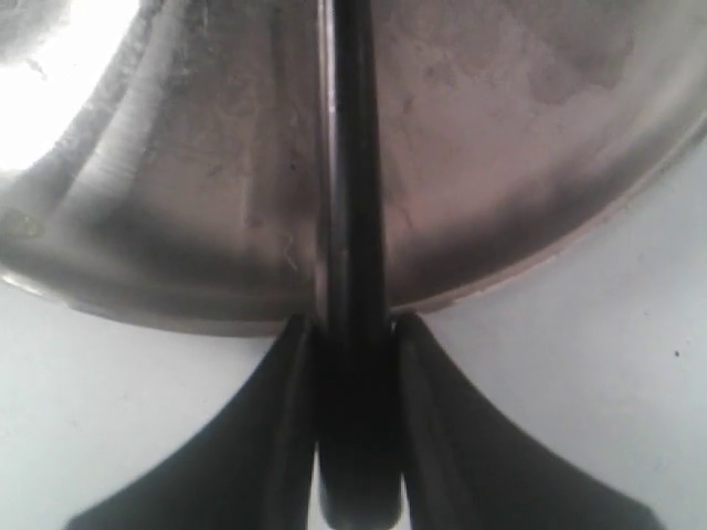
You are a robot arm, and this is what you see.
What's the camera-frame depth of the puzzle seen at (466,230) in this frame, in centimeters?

Puzzle not visible.

